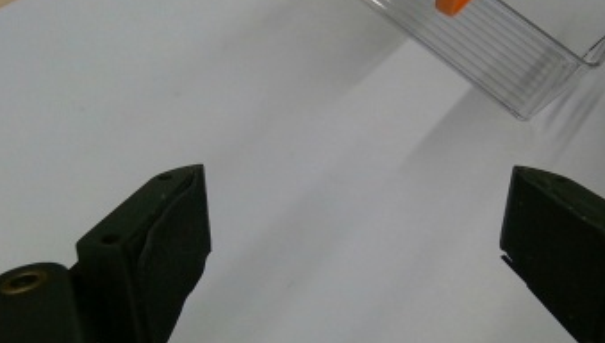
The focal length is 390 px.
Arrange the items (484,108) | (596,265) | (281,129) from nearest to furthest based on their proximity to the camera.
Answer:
(596,265) → (281,129) → (484,108)

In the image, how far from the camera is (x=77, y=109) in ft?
0.927

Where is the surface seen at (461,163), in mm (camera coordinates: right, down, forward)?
(123, -6, 291)

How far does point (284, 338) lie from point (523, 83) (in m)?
0.285

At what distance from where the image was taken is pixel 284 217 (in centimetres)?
26.3

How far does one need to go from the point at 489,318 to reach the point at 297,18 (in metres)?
0.275

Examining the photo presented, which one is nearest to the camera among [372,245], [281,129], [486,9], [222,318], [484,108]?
[222,318]

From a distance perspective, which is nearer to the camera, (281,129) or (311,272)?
(311,272)

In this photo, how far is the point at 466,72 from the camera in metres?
0.325

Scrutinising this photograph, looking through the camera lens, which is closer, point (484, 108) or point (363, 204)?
point (363, 204)

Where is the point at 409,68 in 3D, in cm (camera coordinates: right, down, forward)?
(9.0, -8.6, 32.3)

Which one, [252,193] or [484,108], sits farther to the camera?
[484,108]

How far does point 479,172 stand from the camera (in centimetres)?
28.9

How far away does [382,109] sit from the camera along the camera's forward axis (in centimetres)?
30.4

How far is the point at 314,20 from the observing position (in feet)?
1.097

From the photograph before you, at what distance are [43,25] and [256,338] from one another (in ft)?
0.909

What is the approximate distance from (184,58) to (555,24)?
1.117 feet

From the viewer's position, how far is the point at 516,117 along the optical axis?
0.312 metres

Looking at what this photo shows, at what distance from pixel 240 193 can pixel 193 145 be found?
0.049 meters

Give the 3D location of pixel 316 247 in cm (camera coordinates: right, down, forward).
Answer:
(1.0, 5.0, 25.6)

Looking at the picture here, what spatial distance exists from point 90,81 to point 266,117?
12.9 cm

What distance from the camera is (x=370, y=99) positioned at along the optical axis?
307 millimetres

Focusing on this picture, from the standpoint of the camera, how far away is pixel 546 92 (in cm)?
32.2
